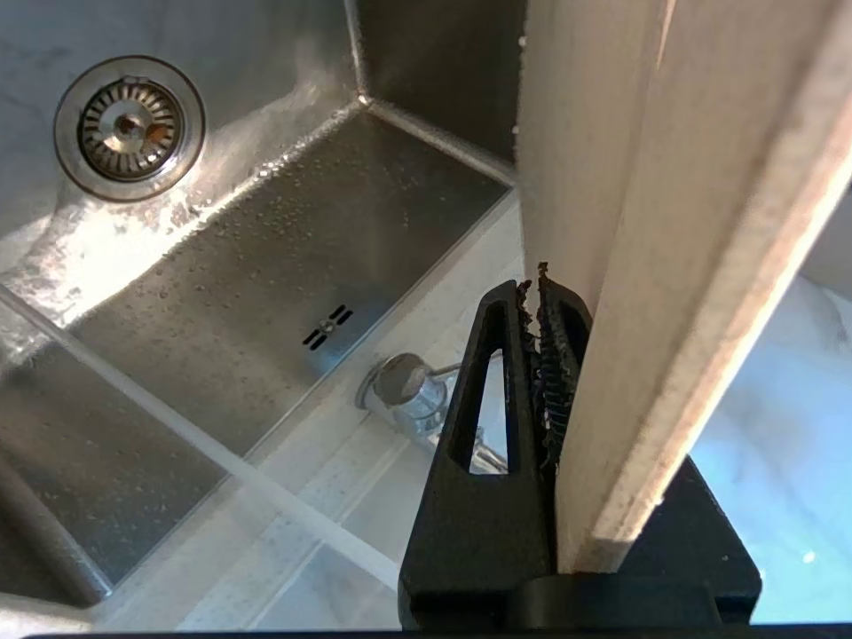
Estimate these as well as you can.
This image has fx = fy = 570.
required jaw opening for the drain at (129, 130) = 0.11 m
